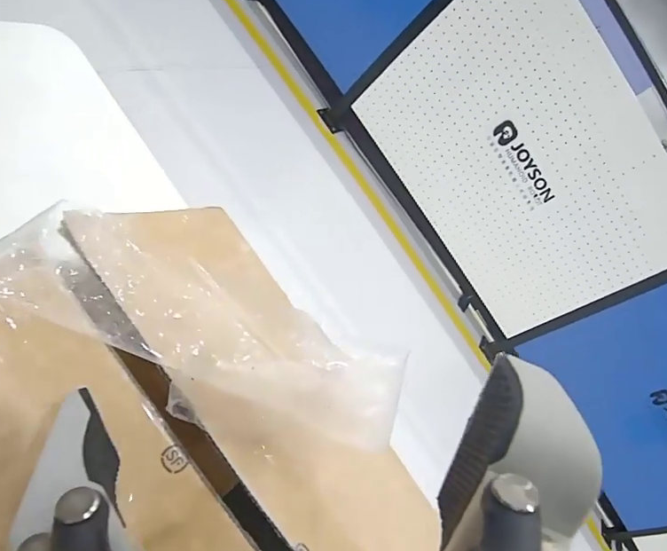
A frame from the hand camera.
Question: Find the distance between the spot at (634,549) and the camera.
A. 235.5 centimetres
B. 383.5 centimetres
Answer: A

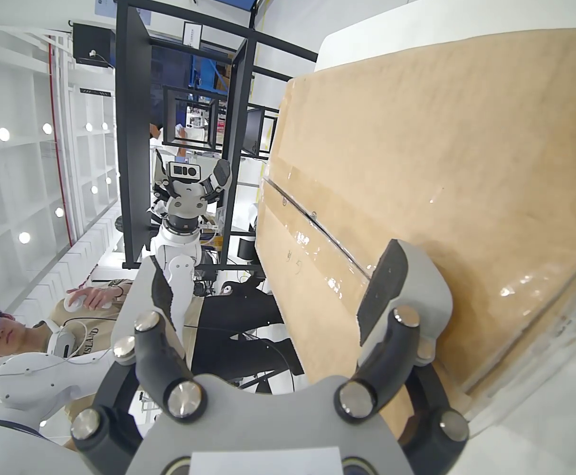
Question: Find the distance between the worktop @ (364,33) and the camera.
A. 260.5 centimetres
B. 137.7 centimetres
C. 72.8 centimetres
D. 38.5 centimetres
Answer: D

